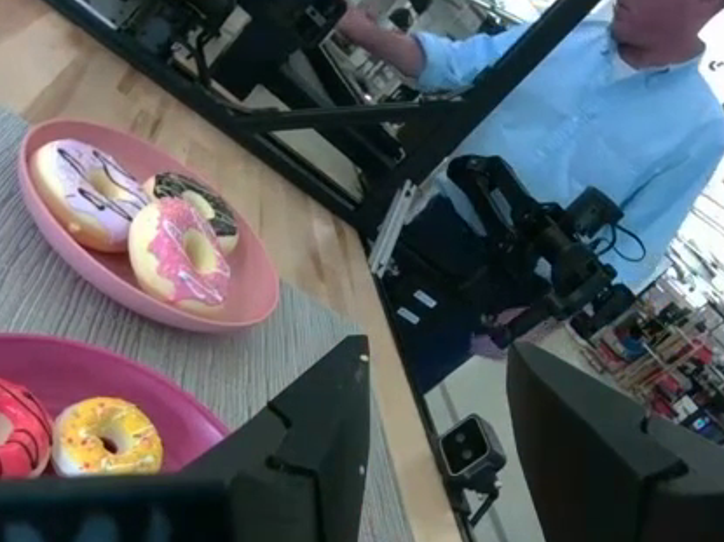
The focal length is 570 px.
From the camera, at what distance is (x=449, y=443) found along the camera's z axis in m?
0.502

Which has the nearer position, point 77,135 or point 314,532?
point 314,532

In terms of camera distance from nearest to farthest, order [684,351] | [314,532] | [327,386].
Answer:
[314,532], [327,386], [684,351]

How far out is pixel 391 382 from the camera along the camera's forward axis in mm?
548

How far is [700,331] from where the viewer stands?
3.363 metres

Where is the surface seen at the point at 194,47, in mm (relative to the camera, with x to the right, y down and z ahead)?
(-197, -264, 675)

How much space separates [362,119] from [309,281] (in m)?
0.279

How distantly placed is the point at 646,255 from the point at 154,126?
27.03 inches

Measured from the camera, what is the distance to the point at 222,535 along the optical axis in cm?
3.8

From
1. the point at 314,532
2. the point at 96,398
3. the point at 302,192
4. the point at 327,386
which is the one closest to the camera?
the point at 314,532

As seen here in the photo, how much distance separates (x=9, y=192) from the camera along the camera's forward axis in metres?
0.358

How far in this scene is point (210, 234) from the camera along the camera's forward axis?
0.411m

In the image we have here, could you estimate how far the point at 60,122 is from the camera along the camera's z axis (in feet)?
1.259

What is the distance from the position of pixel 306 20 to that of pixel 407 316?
506 mm

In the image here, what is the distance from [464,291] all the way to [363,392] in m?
0.846

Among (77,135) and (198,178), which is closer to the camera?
(77,135)

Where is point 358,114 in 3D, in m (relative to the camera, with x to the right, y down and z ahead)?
(-0.003, -0.209, 0.753)

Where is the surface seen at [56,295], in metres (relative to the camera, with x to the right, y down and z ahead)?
(-0.170, 0.014, 0.325)

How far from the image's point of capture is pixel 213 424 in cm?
30.2

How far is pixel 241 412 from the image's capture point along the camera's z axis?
0.364 metres

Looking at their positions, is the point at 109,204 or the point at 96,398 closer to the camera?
the point at 96,398

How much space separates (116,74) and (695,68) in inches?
30.18

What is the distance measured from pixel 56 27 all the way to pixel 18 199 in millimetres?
320
